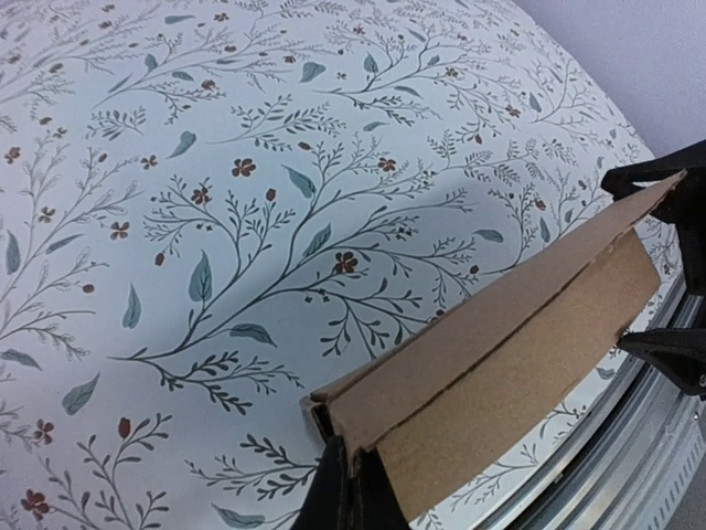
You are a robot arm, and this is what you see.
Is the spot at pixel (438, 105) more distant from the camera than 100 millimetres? Yes.
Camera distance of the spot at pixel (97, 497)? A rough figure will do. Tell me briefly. Depth: 145 millimetres.
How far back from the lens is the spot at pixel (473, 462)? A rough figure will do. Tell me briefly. Depth: 110 millimetres.
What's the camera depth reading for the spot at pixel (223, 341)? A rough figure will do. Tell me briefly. Somewhere near 198 millimetres.
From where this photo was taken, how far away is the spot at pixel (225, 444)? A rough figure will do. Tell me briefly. 176 millimetres from the camera.
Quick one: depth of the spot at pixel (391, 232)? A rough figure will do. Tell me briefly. About 251 millimetres from the camera.
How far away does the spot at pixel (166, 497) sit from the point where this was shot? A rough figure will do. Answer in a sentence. It's about 156 millimetres away.
